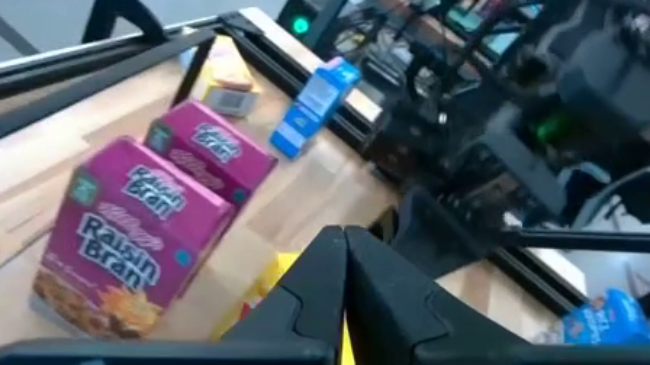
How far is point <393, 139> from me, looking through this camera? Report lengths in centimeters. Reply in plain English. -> I'd estimate 33.8 cm.
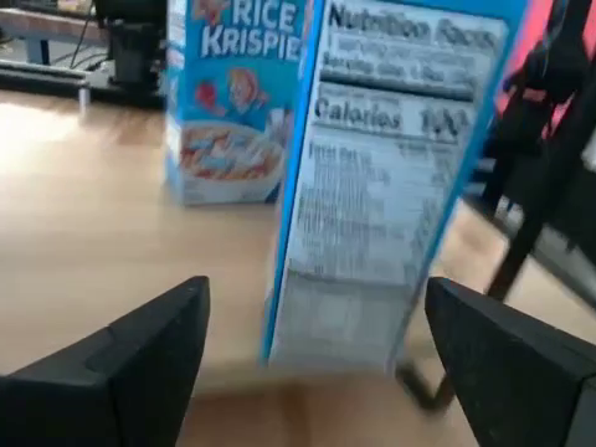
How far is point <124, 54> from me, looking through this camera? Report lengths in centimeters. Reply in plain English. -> I'd estimate 50.6 cm.
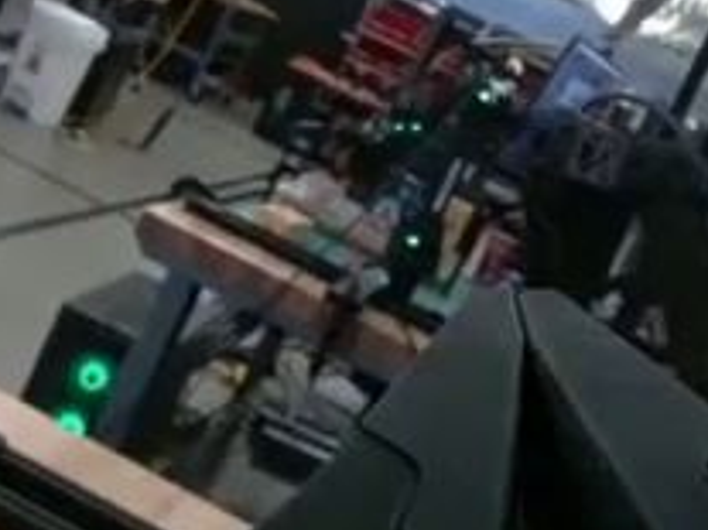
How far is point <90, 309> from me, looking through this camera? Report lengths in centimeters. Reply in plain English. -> I'd estimate 236.8 cm.
